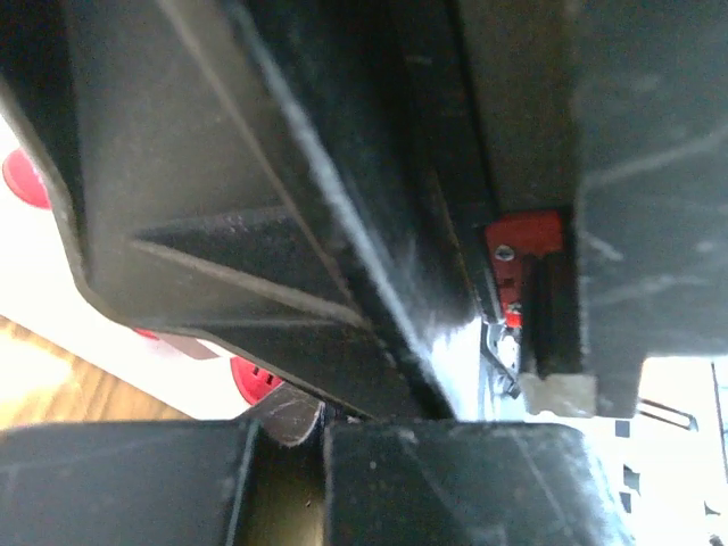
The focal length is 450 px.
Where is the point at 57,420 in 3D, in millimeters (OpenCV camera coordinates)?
(-24, 11, 34)

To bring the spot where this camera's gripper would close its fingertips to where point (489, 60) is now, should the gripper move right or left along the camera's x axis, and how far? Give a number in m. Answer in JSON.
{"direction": "right", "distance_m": 0.016}

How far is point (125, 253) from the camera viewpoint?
0.066m

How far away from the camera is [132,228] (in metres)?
0.060

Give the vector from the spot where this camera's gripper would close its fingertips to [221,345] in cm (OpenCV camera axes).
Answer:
(-1.9, -0.5, -7.5)

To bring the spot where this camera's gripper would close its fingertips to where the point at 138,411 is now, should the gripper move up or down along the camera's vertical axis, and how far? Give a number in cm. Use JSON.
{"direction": "down", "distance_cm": 2.5}

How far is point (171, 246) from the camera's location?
0.060 metres

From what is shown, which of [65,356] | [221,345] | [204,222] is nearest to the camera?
[204,222]

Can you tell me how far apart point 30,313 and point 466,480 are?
130 millimetres

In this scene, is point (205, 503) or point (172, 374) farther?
point (172, 374)

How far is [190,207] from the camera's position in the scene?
0.053m

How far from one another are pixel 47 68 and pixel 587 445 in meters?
0.060

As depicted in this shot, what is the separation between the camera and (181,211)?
54 mm

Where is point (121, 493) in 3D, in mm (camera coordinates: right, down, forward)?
(-17, 15, 31)

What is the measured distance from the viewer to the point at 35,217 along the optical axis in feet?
0.396

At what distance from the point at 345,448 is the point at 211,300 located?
0.039 meters

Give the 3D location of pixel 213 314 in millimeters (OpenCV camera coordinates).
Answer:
(-24, 6, 70)

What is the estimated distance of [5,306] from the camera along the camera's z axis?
0.373 ft

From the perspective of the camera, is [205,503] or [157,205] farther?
[157,205]

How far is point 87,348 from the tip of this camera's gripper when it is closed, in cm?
7.9

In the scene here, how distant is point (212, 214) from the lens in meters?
0.052

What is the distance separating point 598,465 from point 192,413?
14.5cm

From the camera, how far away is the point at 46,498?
0.101 ft

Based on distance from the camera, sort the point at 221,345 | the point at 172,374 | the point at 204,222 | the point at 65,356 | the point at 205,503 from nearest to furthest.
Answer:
the point at 205,503, the point at 204,222, the point at 221,345, the point at 65,356, the point at 172,374

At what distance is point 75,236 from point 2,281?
0.232 ft

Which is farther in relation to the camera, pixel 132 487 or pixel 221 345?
pixel 221 345
